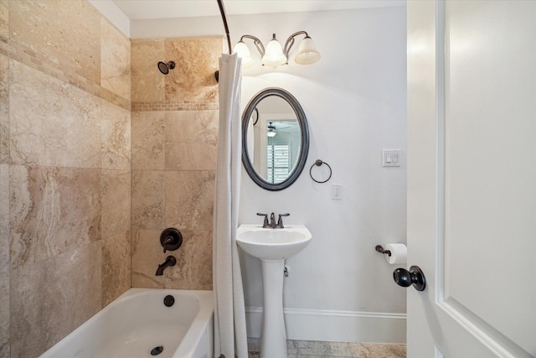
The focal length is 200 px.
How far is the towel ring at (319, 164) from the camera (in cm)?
149.3
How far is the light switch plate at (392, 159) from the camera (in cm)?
145.5
